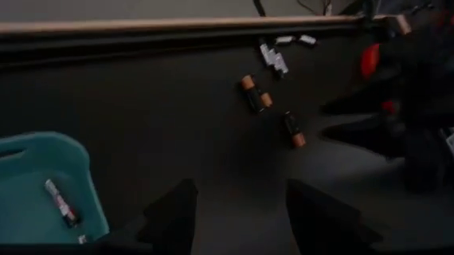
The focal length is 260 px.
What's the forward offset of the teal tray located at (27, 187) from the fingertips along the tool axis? 8 cm
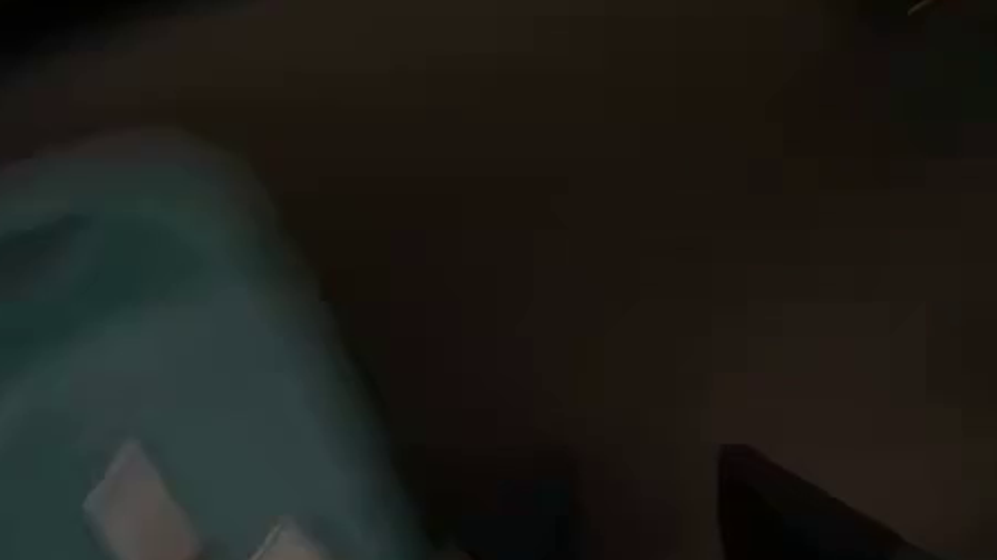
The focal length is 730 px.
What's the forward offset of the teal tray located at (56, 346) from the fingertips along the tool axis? 7 cm
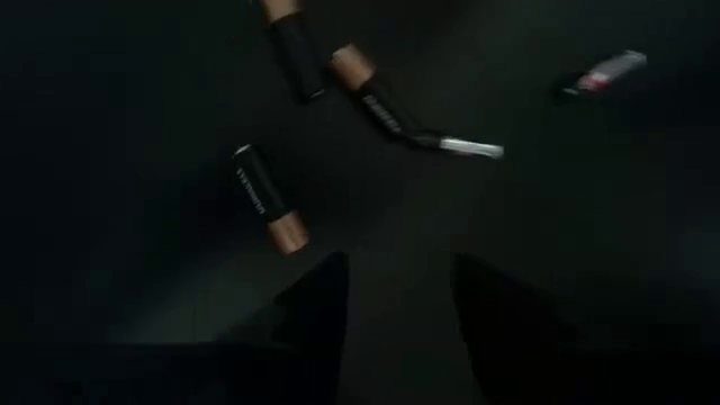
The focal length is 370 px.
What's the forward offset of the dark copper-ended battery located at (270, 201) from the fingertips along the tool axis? 5 cm
